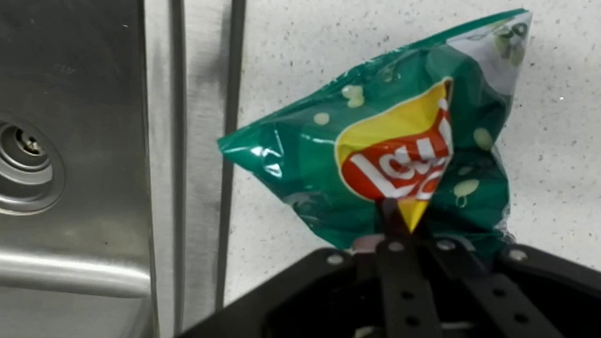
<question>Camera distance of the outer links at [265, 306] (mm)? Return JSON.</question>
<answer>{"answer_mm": 99}</answer>
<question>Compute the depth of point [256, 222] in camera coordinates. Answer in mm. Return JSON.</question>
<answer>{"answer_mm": 289}</answer>
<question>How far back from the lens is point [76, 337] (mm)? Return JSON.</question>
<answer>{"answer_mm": 419}</answer>
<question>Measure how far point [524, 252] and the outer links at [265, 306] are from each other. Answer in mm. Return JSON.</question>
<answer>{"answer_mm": 72}</answer>
